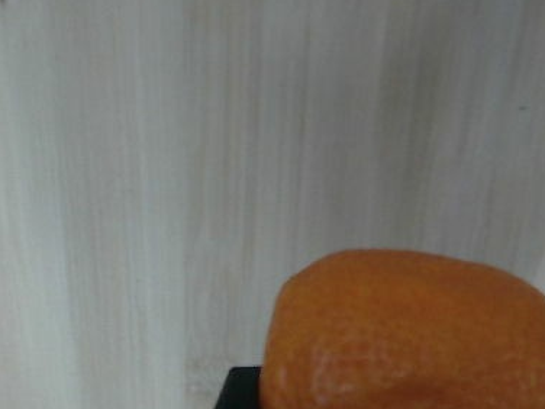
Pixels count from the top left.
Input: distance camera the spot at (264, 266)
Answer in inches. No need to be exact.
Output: 9 in.
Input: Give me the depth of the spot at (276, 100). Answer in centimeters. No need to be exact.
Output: 19 cm.
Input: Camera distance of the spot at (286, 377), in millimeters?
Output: 141 mm.
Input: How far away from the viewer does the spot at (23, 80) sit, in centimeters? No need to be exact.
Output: 20 cm.
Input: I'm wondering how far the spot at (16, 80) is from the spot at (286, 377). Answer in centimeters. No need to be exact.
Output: 12 cm.
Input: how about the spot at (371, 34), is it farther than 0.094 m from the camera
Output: Yes.
